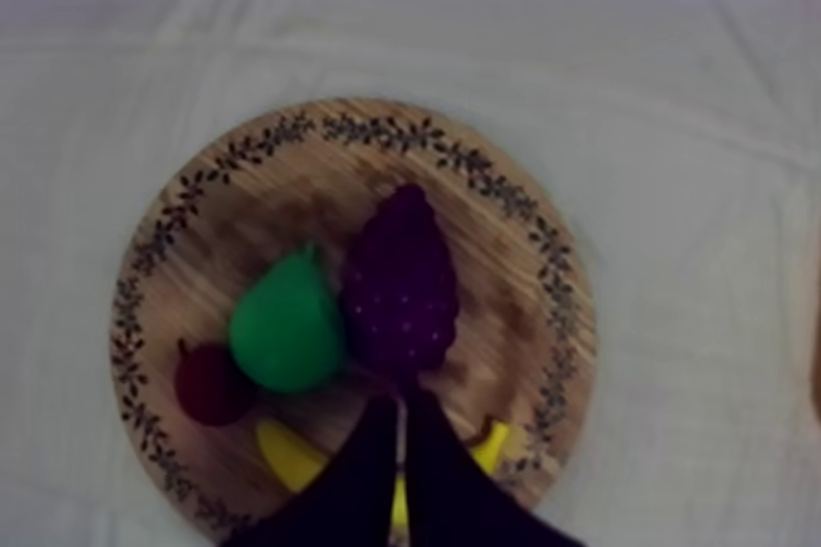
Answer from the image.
For a 4 inches opening, is the pear seen at 286,330 narrow enough?
[1] Yes
[2] No

1

Please report the distance between the lens and the pear seen at 286,330.
[1] 12 inches
[2] 6 inches

1

Distance of the pear seen at 286,330 relative to the banana seen at 297,462?
[1] 6 inches
[2] 3 inches

2

